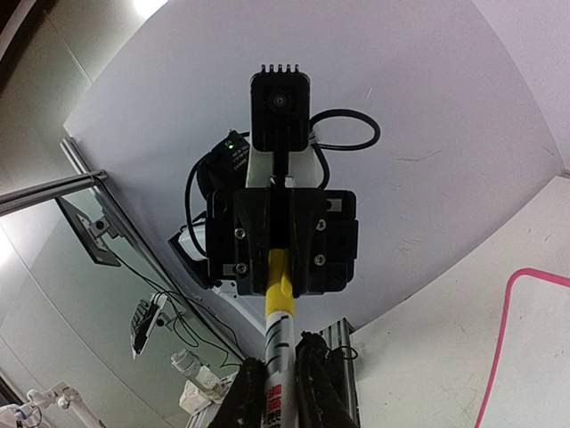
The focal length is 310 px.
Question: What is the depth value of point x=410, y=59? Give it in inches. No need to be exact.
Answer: I'd estimate 24in.

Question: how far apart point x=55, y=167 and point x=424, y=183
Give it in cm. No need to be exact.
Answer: I'd say 151cm.

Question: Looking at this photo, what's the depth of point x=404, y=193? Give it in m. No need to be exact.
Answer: Depth: 0.68m.

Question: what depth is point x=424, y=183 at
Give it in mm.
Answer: Around 670mm.

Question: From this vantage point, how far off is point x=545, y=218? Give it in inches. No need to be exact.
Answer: 20in, roughly.

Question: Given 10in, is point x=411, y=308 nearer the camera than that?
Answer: No

